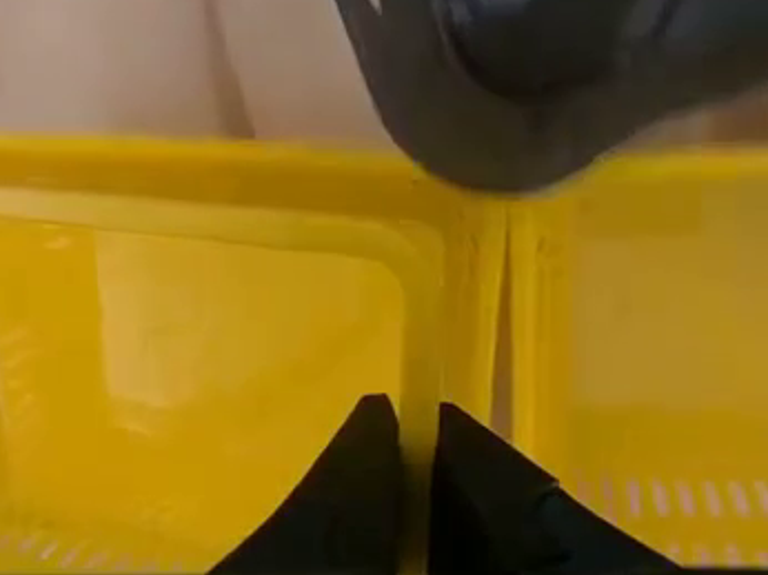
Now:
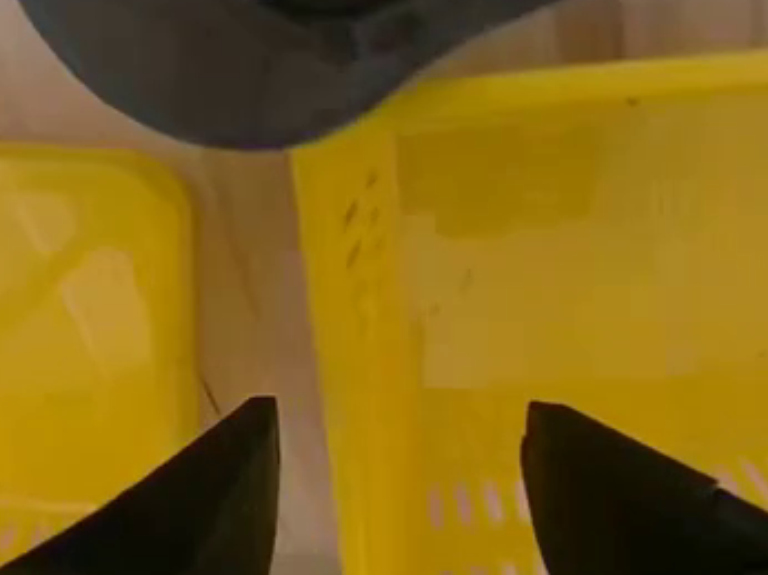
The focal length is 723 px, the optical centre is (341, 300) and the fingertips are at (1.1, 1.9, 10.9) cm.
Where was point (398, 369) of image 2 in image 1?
[559, 377]
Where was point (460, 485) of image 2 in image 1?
[607, 486]
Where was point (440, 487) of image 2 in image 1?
[585, 482]
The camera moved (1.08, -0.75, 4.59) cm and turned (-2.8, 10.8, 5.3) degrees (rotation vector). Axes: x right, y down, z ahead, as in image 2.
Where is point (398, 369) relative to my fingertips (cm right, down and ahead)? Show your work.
Match in image 1: (559, 377)
Lens distortion: small
With the camera's turn undone = (559, 377) rotated by (2.8, -10.8, -5.3) degrees = (421, 326)
Parallax in y = 326 − 369 = -43 px
Pixels from centre = 326 − 300 = 26 px
Depth = (focal length × move down − pixels from centre × move ahead) ÷ parallax = (723 × (-0.75) − 26 × 4.59) ÷ (-43) = (-542.25 − 119.34) ÷ (-43) = -661.59 ÷ (-43) = 15.4 cm
Right of the camera = (x − centre x) × depth ÷ focal length = (398 − 341) × 15.4 ÷ 723 = 1.2 cm
Down from the camera = (y − centre y) × depth ÷ focal length = (369 − 300) × 15.4 ÷ 723 = 1.5 cm
From the fingertips = (right, down, depth) − fingertips = (1.2, 1.5, 15.4) − (1.1, 1.9, 10.9) = (0.1, -0.4, 4.5) cm
If I closed now, would that point be between the fingertips? no
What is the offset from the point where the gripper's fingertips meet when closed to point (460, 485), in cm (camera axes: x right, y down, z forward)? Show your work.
Match in image 1: (607, 486)
Lens distortion: small
With the camera's turn undone = (607, 486) rotated by (2.8, -10.8, -5.3) degrees = (472, 423)
Parallax in y = 423 − 485 = -62 px
Pixels from centre = 423 − 300 = 123 px
Depth = (focal length × move down − pixels from centre × move ahead) ÷ parallax = (723 × (-0.75) − 123 × 4.59) ÷ (-62) = (-542.25 − 564.57) ÷ (-62) = -1106.82 ÷ (-62) = 17.9 cm
Right of the camera = (x − centre x) × depth ÷ focal length = (460 − 341) × 17.9 ÷ 723 = 2.9 cm
Down from the camera = (y − centre y) × depth ÷ focal length = (485 − 300) × 17.9 ÷ 723 = 4.6 cm
From the fingertips = (right, down, depth) − fingertips = (2.9, 4.6, 17.9) − (1.1, 1.9, 10.9) = (1.8, 2.7, 7.0) cm
If I closed now, would that point be between the fingertips? no
